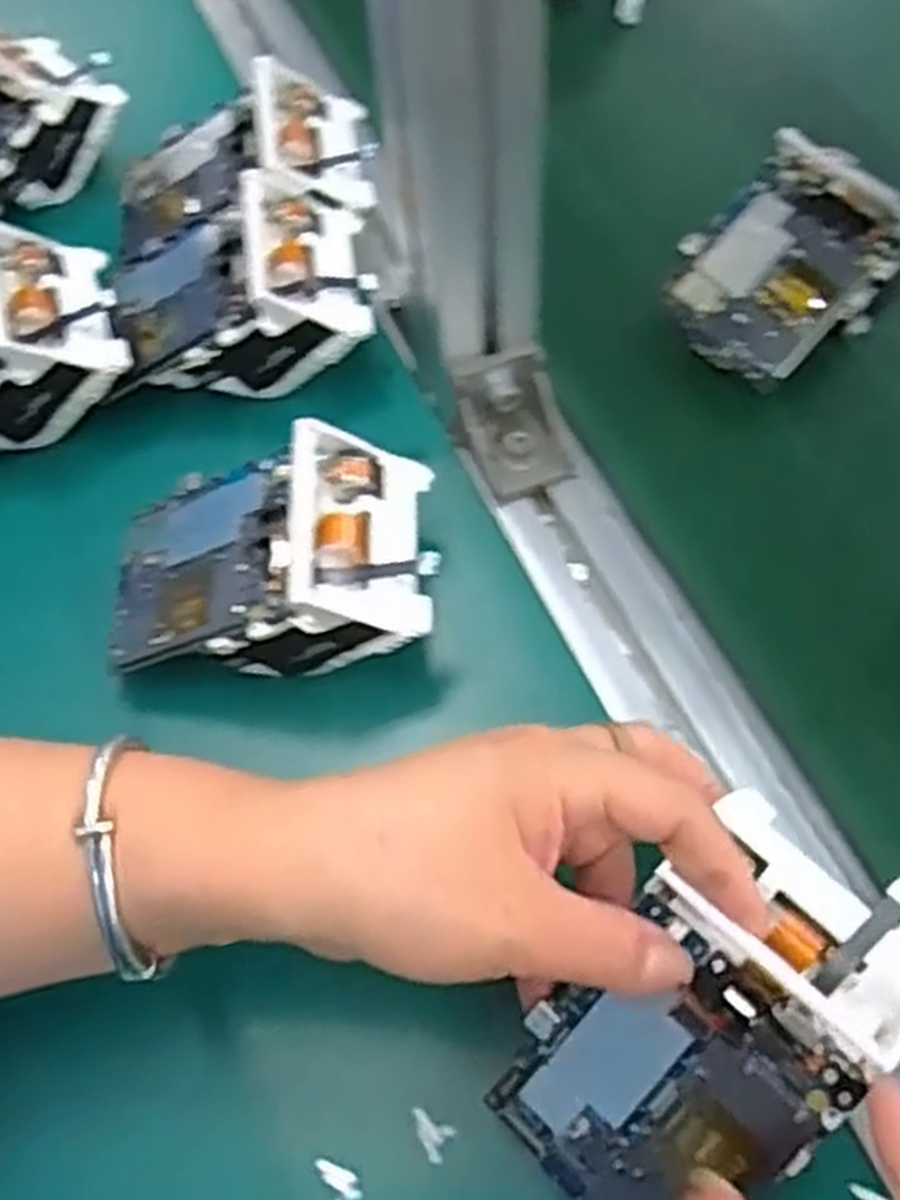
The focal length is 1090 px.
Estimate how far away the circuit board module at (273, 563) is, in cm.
38.5
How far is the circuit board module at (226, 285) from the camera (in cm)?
45.3
